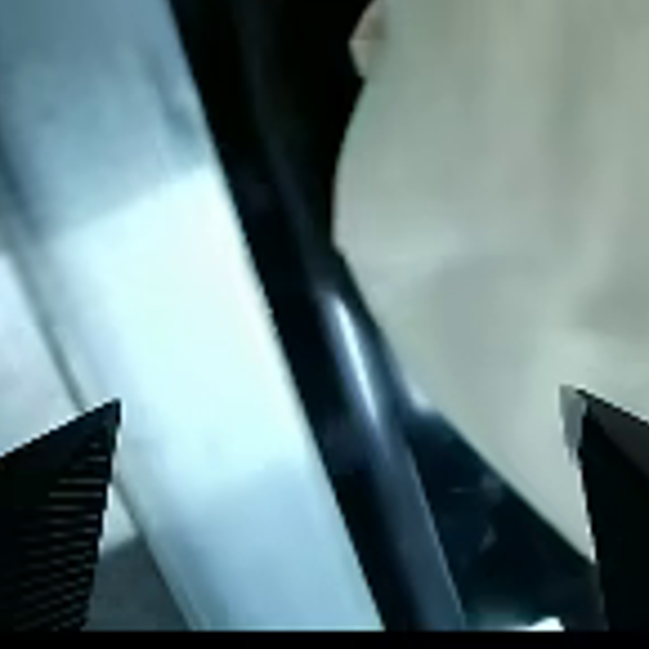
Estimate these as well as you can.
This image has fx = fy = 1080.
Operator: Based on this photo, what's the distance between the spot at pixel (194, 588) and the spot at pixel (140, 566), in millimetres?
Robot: The spot at pixel (194, 588) and the spot at pixel (140, 566) sit about 15 millimetres from each other.
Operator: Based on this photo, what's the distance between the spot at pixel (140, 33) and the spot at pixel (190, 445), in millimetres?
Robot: The spot at pixel (140, 33) and the spot at pixel (190, 445) sit about 92 millimetres from each other.
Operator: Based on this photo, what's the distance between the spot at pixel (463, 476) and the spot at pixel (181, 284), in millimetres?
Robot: The spot at pixel (463, 476) and the spot at pixel (181, 284) sit about 90 millimetres from each other.
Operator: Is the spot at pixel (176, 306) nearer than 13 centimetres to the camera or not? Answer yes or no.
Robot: No.
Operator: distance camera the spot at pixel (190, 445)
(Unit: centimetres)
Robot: The distance between the lens and the spot at pixel (190, 445) is 24.2 centimetres.
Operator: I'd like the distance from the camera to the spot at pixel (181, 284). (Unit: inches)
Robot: From the lens, the spot at pixel (181, 284) is about 8.9 inches away.
